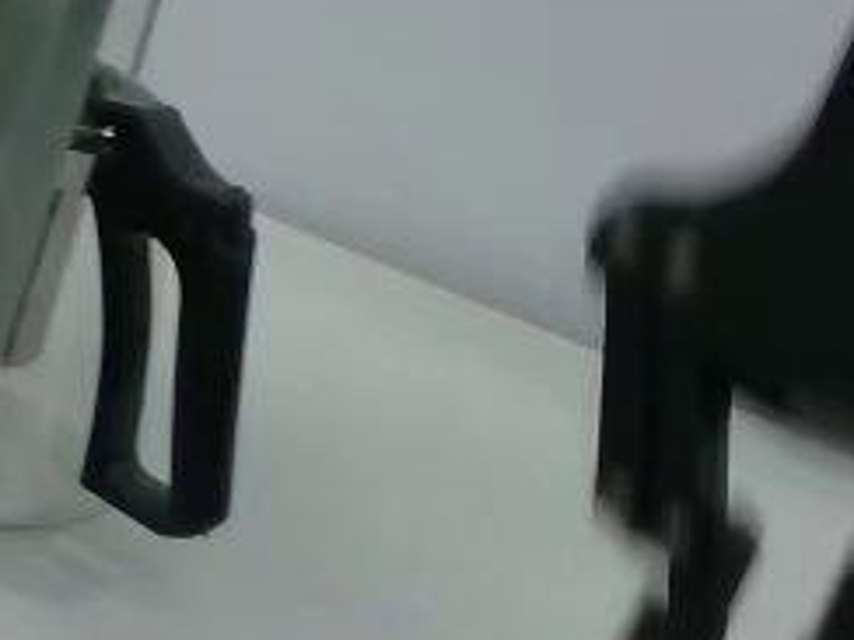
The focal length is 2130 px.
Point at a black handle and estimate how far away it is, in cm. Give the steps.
Location: (155, 190)
Edge pixels: (168, 536), (172, 110)
Size in pixels = √((172 - 168)² + (536 - 110)²) = 426 px
Actual size ≈ 10.8 cm
Distance = focal length · actual size / size in pixels = 2130 · 10.8 / 426 = 54.0 cm
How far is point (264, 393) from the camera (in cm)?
73.2
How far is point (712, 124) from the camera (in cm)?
88.5
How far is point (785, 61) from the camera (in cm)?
87.0
